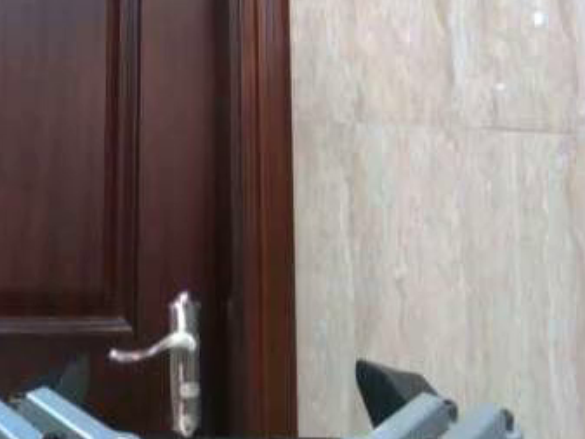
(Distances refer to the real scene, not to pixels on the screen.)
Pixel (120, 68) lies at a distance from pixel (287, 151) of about 261 mm.
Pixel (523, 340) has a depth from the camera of 826 mm.
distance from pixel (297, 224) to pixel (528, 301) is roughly 331 mm
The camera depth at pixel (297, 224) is 742 mm.
